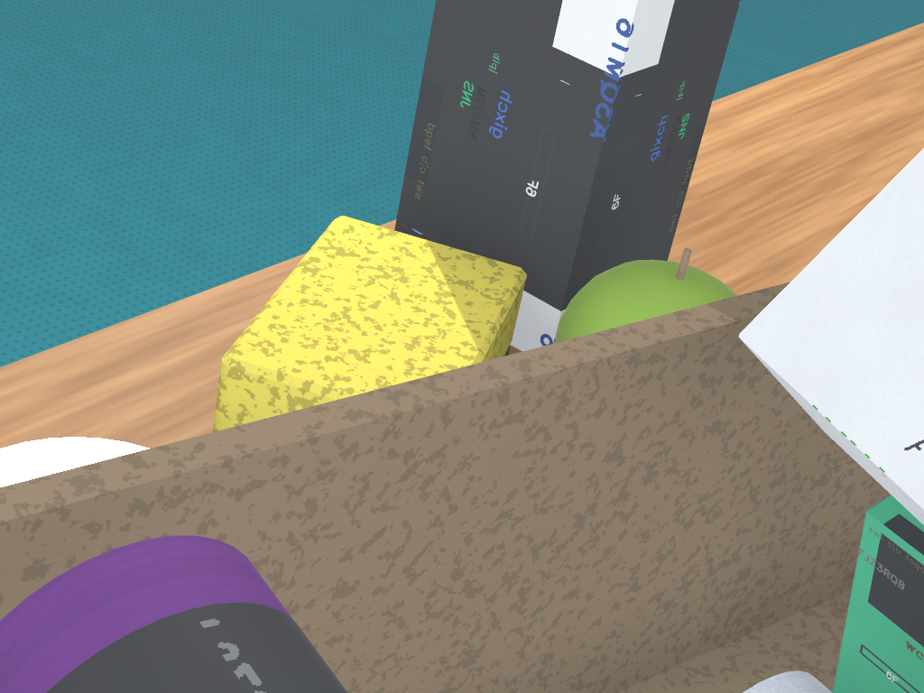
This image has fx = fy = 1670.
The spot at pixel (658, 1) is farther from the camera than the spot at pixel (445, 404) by 18.9 centimetres.
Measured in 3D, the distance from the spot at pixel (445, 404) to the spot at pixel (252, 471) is 4.5 centimetres.
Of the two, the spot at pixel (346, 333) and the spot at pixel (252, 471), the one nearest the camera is the spot at pixel (252, 471).
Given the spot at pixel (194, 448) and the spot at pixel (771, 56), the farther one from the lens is the spot at pixel (771, 56).
